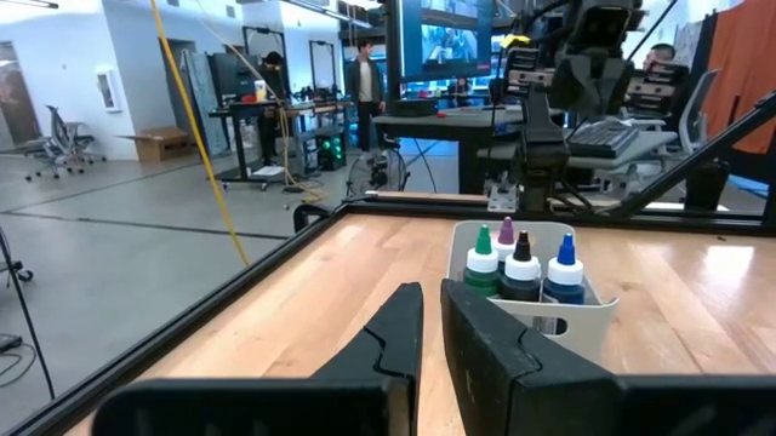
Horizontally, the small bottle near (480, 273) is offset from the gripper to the right.
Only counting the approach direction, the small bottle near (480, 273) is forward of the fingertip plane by 8.5 inches.
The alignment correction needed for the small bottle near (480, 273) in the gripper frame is 2.7 inches to the right and 4.1 inches down.
